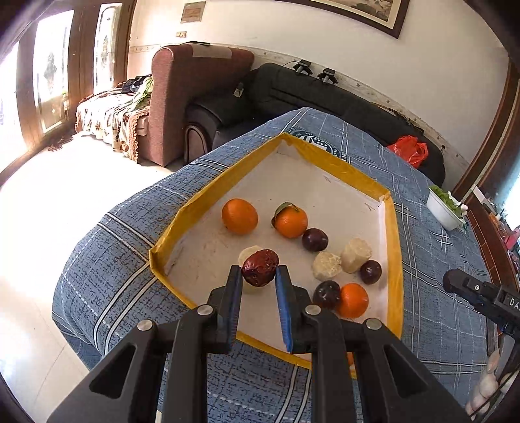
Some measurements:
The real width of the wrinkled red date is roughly 1.0 in.
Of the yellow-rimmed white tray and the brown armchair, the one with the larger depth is the brown armchair.
